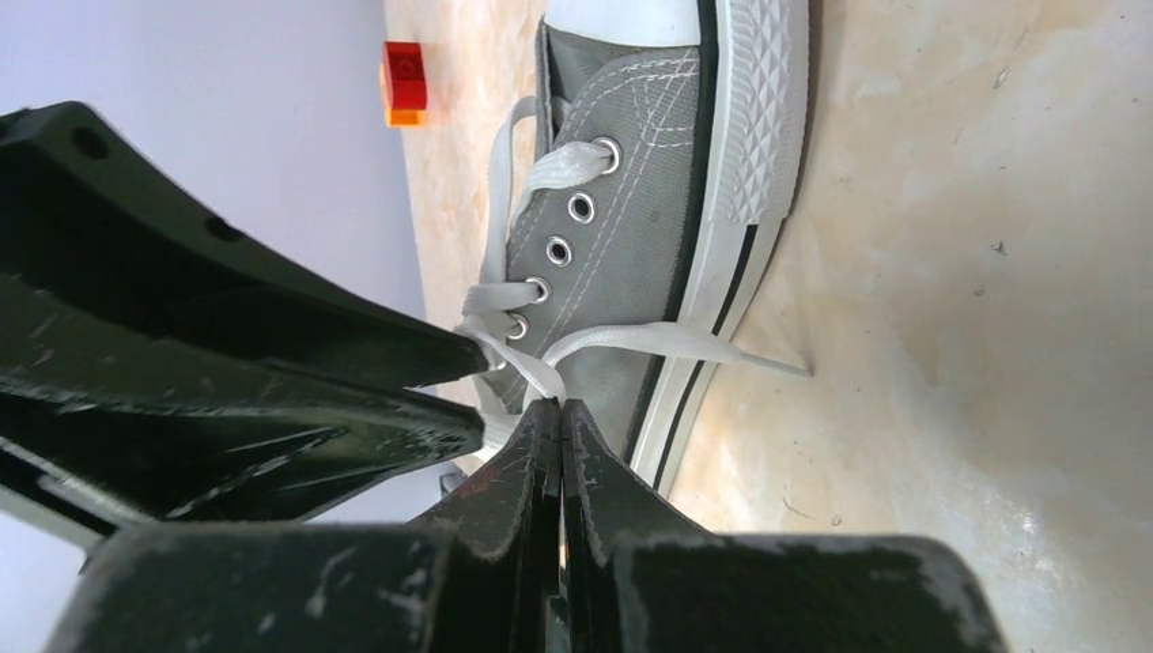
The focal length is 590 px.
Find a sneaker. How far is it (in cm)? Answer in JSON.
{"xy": [630, 245], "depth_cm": 15.5}
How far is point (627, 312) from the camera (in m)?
0.17
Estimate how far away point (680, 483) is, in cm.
22.0
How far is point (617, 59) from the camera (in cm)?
13.7
